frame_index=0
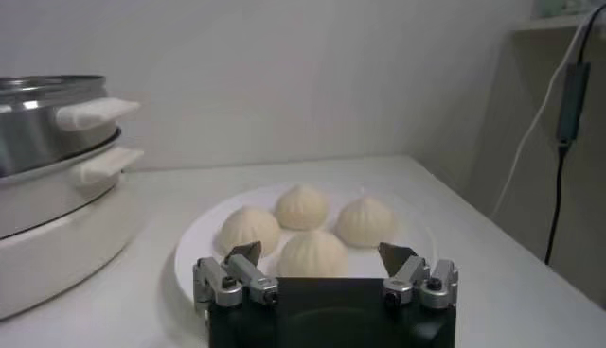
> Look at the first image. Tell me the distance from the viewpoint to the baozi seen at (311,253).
32.9 cm.
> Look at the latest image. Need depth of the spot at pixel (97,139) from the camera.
35.6 cm.
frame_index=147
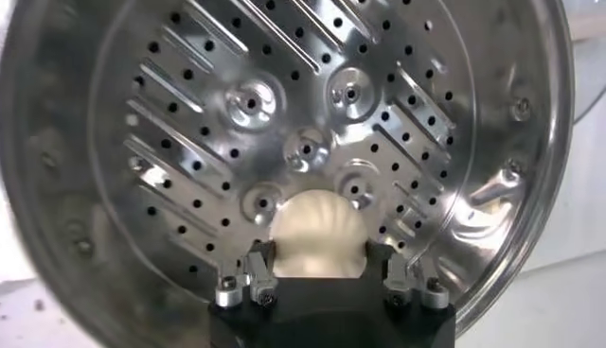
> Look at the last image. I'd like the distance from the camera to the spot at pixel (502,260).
20.4 cm.
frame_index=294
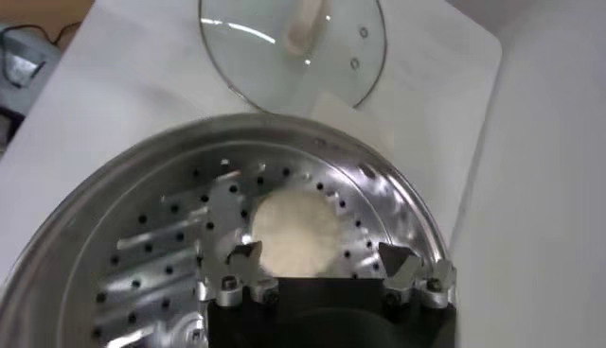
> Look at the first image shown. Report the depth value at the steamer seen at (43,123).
28.7 cm.
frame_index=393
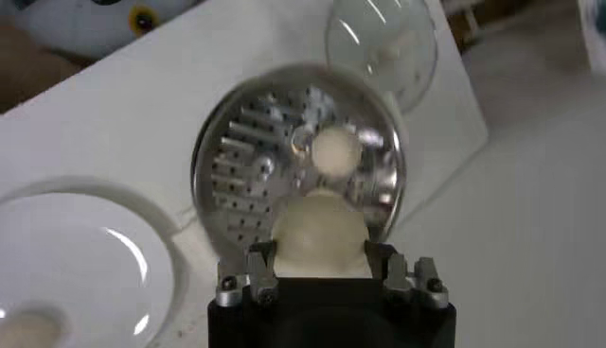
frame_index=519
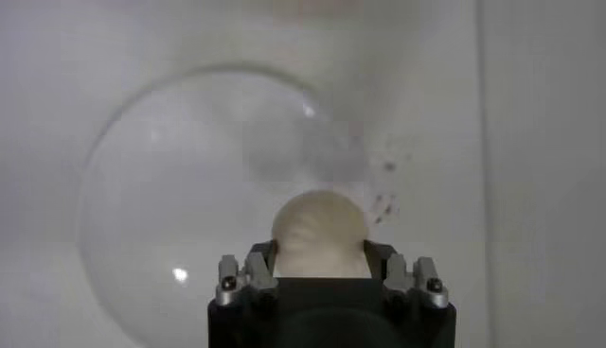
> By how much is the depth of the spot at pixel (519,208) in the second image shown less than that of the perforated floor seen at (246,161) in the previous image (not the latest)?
23.3 cm.
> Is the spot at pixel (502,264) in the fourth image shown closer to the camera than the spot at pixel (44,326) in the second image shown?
Nope.
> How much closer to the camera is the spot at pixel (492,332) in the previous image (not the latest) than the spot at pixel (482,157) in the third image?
8.2 cm.
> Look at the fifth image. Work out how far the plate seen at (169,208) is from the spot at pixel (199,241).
4.9 cm.
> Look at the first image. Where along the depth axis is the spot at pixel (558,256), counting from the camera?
69.3 cm.
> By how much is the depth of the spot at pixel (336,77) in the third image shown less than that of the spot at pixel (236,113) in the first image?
18.9 cm.
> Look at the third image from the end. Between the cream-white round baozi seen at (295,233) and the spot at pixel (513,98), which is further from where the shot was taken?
The spot at pixel (513,98).
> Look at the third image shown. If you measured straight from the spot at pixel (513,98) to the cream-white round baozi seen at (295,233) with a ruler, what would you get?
46.8 cm.
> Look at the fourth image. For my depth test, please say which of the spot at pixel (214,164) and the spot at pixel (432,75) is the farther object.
The spot at pixel (432,75).
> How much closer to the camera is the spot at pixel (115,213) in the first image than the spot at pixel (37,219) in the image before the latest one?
6.4 cm.
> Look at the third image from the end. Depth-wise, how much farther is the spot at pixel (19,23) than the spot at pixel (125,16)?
50.5 cm.
